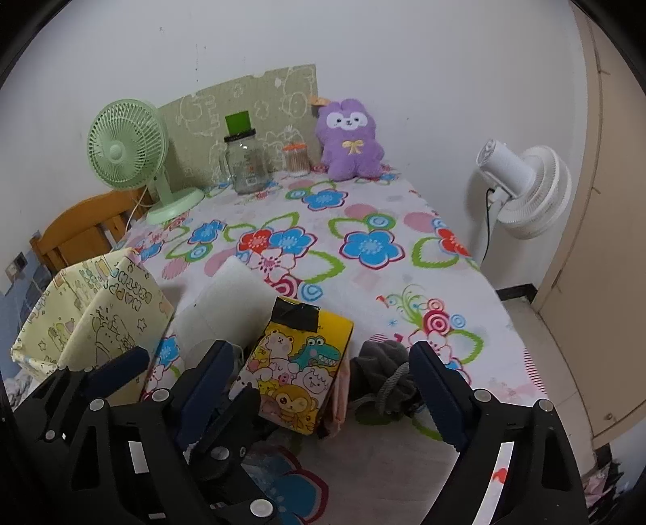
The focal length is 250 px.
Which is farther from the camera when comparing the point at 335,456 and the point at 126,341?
the point at 126,341

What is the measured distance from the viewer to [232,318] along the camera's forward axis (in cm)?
16.7

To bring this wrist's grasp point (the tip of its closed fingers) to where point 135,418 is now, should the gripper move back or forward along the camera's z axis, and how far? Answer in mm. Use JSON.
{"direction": "back", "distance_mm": 78}

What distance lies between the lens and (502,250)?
32.47 inches

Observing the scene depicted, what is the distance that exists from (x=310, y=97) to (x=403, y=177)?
0.302 m

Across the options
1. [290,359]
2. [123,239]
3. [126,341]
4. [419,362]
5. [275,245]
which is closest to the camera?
[419,362]

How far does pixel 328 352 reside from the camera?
0.450 feet

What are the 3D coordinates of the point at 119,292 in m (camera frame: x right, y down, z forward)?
(-0.184, 0.015, 0.172)

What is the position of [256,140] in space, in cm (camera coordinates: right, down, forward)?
(-13.8, -29.1, 46.3)

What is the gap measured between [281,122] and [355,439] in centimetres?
65.1

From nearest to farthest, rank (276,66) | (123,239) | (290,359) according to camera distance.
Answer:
(290,359) → (276,66) → (123,239)

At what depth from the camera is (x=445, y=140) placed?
22.17 inches

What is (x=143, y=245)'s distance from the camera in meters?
0.424

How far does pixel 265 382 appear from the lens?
0.409ft

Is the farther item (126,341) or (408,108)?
(408,108)

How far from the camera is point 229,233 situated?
38.7cm

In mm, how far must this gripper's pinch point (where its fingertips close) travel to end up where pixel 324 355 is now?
10

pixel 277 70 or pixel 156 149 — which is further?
pixel 277 70

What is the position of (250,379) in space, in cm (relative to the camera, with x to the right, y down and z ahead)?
(-3.9, 5.6, 12.5)

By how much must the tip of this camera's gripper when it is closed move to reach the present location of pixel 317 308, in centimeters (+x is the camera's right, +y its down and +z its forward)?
(-0.3, -1.7, 2.4)

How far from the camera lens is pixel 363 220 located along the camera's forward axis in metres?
0.360

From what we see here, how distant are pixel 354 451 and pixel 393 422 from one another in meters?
0.035

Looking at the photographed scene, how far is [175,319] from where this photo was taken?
0.600 ft

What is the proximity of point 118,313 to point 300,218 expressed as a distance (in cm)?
29.4

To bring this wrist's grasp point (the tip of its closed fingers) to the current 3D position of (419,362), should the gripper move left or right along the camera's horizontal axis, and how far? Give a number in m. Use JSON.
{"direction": "right", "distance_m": 0.043}

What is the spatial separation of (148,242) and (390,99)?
0.664m

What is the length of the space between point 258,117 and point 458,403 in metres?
0.672
